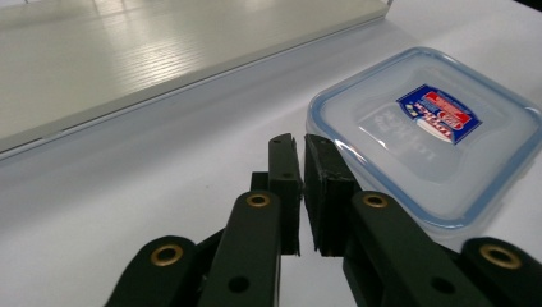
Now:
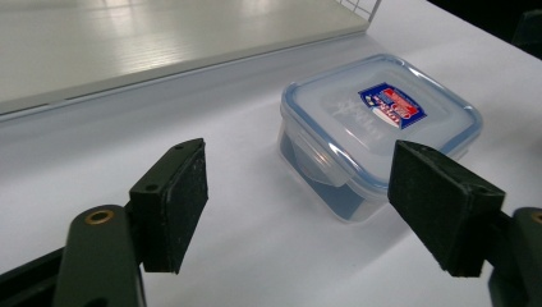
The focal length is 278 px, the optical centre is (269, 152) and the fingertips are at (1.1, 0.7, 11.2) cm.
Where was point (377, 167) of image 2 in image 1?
[432, 198]
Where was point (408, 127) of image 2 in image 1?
[462, 140]
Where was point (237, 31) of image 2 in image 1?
[243, 30]
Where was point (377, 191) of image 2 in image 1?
[432, 230]
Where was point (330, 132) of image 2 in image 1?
[369, 156]
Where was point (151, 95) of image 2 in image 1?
[155, 115]
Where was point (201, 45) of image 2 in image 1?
[205, 51]
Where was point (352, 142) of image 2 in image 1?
[397, 167]
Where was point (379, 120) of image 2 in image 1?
[426, 136]
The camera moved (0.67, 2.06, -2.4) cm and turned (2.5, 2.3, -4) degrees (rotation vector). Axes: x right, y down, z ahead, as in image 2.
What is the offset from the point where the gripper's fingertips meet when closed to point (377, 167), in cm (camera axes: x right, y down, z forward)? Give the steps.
Match in image 1: (432, 198)
Lens distortion: small
Without the rotation = (432, 198) rotated by (-2.5, -2.3, 4) degrees = (415, 220)
Disparity in y = 220 - 167 = 53 px
Pixels from centre = 220 - 152 = 68 px
Depth = (focal length * move down - pixels from centre * move ahead) / disparity = (278 * 2.06 - 68 * (-2.4)) / 53 = (572.68 - (-163.2)) / 53 = 735.88 / 53 = 13.9 cm
Right of the camera = (x - centre x) * depth / focal length = (377 - 269) * 13.9 / 278 = 5.4 cm
Down from the camera = (y - centre y) * depth / focal length = (167 - 152) * 13.9 / 278 = 0.8 cm
Offset = (right, down, depth) - fingertips = (5.4, 0.8, 13.9) - (1.1, 0.7, 11.2) = (4.3, 0.1, 2.7) cm
Between the fingers? no
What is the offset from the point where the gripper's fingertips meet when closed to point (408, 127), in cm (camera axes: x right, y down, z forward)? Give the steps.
Match in image 1: (462, 140)
Lens distortion: small
Without the rotation = (462, 140) rotated by (-2.5, -2.3, 4) degrees = (446, 165)
Disparity in x = 446 - 408 = 38 px
Pixels from centre = 446 - 269 = 177 px
Depth = (focal length * move right - pixels from centre * move ahead) / disparity = (278 * 0.67 - 177 * (-2.4)) / 38 = (186.26 - (-424.8)) / 38 = 611.06 / 38 = 16.1 cm
Right of the camera = (x - centre x) * depth / focal length = (408 - 269) * 16.1 / 278 = 8.1 cm
Down from the camera = (y - centre y) * depth / focal length = (127 - 152) * 16.1 / 278 = -1.4 cm
Offset = (right, down, depth) - fingertips = (8.1, -1.4, 16.1) - (1.1, 0.7, 11.2) = (7.0, -2.1, 4.9) cm
Between the fingers? no
